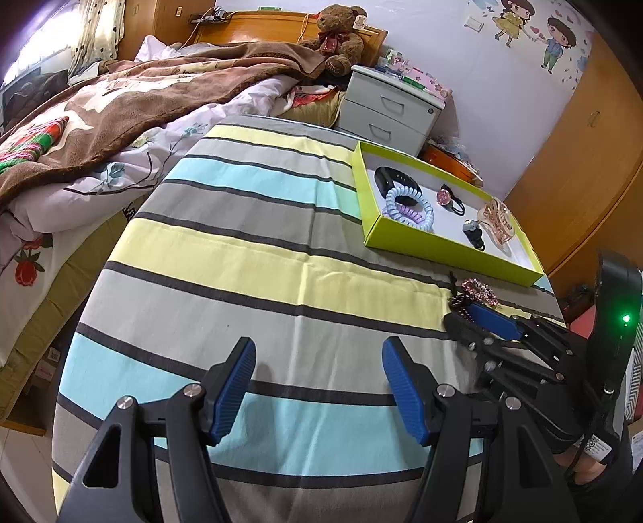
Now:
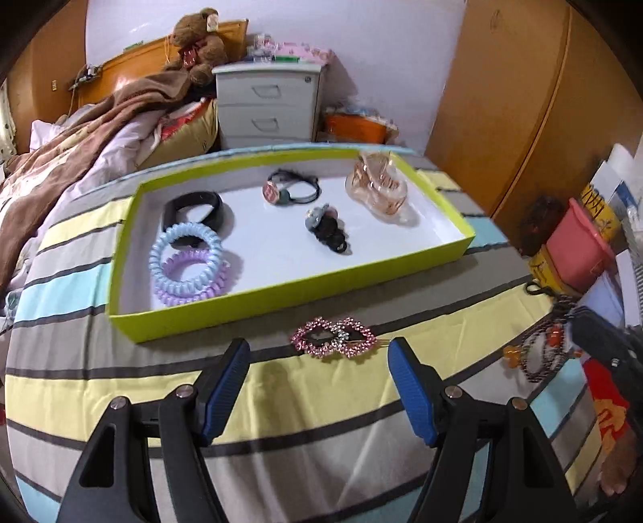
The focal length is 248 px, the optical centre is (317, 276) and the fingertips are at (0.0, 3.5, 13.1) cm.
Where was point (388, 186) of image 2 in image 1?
[506, 225]
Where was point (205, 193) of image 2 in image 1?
[405, 175]
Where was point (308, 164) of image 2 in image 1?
[458, 189]
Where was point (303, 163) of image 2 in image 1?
[456, 187]
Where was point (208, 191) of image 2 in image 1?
[407, 175]
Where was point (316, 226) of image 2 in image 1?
[472, 230]
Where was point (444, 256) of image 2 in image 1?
[525, 278]
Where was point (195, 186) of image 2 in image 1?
[396, 166]
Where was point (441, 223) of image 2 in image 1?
[525, 261]
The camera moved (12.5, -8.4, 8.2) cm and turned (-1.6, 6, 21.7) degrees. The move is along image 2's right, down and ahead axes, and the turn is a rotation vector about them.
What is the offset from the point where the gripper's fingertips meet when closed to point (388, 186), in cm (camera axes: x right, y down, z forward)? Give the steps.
In image 1: (506, 225)
Lens distortion: too large to triangulate
Depth by eye ≈ 20.6 cm
Right of the camera ≈ 6.3 cm
Down from the camera ≈ -8.2 cm
From the fingertips = (right, down, depth) − fingertips = (6.3, -8.2, 20.6) − (0.0, 3.5, 13.1) = (6.3, -11.7, 7.5) cm
Between the fingers? no
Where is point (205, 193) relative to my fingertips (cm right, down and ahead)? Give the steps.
In image 1: (405, 175)
Lens distortion: too large to triangulate
Depth by eye ≈ 20.0 cm
Right of the camera ≈ -10.2 cm
Down from the camera ≈ -7.6 cm
From the fingertips = (right, down, depth) − fingertips = (-10.2, -7.6, 20.0) − (0.0, 3.5, 13.1) = (-10.2, -11.1, 6.9) cm
Between the fingers? no
